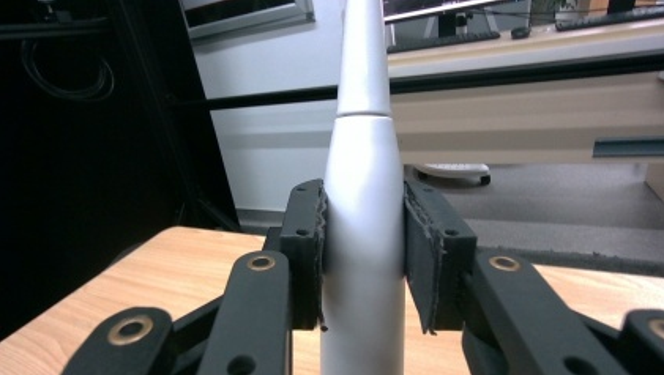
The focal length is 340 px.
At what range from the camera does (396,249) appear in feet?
0.316

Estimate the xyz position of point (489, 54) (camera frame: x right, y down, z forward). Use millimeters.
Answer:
(497, -420, 1074)

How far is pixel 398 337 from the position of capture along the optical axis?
0.101 meters

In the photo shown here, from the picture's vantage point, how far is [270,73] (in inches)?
55.81

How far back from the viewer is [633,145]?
1.044m

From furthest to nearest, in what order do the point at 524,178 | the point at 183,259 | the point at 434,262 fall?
the point at 524,178 > the point at 183,259 > the point at 434,262

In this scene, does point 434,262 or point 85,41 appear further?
point 85,41

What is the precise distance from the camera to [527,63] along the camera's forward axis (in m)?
1.000

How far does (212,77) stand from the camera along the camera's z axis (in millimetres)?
1522

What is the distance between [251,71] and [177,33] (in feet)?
1.002

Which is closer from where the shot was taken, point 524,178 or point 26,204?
point 26,204

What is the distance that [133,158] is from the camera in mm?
1364

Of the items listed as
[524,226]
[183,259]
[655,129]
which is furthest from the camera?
[524,226]

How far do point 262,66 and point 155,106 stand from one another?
0.449 meters

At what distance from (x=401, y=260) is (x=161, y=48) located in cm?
149.7

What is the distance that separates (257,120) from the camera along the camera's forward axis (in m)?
1.495

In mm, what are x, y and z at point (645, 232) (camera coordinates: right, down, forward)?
(1105, 158, 1198)

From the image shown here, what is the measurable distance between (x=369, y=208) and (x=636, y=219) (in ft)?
5.347

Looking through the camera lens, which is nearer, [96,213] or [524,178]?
[96,213]

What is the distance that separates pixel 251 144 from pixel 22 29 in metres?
0.828

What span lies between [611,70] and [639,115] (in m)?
0.193

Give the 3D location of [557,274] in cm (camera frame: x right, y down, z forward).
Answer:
(23.4, 9.1, 35.3)

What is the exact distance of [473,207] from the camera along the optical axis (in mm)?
1531
